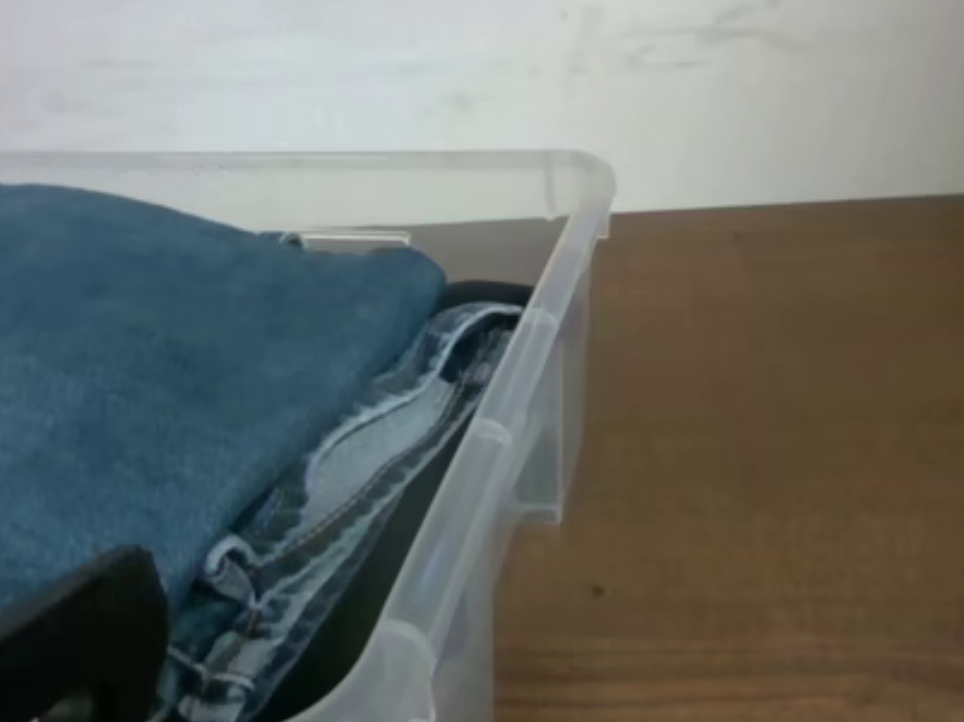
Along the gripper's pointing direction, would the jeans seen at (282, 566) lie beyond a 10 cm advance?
No.
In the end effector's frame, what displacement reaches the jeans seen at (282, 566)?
3 in to the left / 3 in down / 3 in forward.
